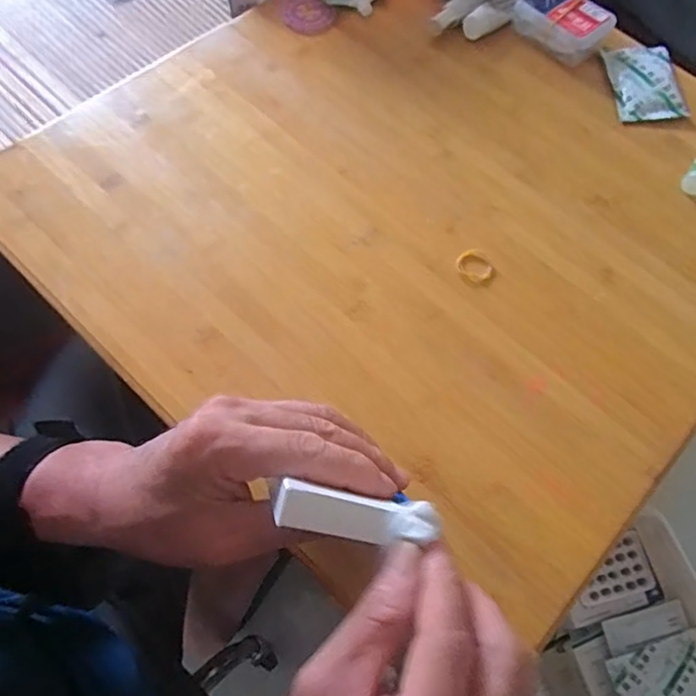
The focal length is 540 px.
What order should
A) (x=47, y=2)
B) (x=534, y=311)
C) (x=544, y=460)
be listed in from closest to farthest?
(x=544, y=460)
(x=534, y=311)
(x=47, y=2)

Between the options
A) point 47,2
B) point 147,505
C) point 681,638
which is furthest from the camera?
point 47,2

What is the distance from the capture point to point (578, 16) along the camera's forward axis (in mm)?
525

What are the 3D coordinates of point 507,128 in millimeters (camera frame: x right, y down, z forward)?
(152, -206, 507)

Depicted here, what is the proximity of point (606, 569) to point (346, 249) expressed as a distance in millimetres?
401

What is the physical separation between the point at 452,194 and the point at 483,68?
169 millimetres

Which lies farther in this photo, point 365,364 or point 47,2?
point 47,2

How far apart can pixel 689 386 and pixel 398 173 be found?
0.967 ft

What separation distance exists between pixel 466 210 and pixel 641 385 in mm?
201

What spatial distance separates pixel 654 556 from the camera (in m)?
0.51

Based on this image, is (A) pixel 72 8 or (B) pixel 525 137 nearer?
(B) pixel 525 137

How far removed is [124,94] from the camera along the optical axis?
52.4 cm

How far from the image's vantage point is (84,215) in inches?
18.61

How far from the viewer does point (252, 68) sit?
53.8 cm

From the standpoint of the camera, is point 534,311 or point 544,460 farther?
point 534,311

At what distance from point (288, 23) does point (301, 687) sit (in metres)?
0.57

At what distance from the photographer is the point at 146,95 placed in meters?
0.53

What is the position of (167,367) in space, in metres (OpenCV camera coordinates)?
(-0.128, 0.015, 0.406)

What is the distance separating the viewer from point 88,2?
0.65 m

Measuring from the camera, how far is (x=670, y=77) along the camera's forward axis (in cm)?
51.6

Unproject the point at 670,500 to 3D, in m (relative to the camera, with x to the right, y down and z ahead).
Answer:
(0.634, 0.299, 0.996)

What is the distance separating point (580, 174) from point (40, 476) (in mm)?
470

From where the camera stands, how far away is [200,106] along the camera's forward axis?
52.2cm
